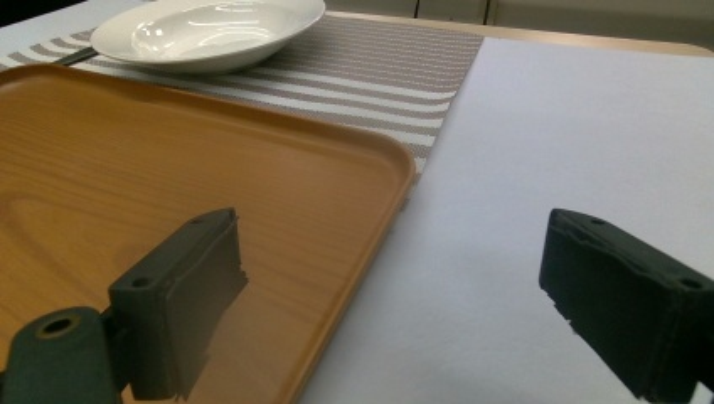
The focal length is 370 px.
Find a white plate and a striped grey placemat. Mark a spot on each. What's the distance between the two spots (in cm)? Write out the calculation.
White plate: pixel (174, 36), depth ≈ 37.7 cm
Striped grey placemat: pixel (367, 74), depth ≈ 30.9 cm
Gap in the image plane ≈ 20.9 cm
Depth gap = 37.7 − 30.9 = 6.8 cm
Straight-line distance = √(gap in the image plane² + depth gap²) = √(20.9² + 6.8²) = 22.0 cm
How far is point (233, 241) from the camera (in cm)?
9.1
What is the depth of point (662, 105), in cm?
26.4
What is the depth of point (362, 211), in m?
0.190
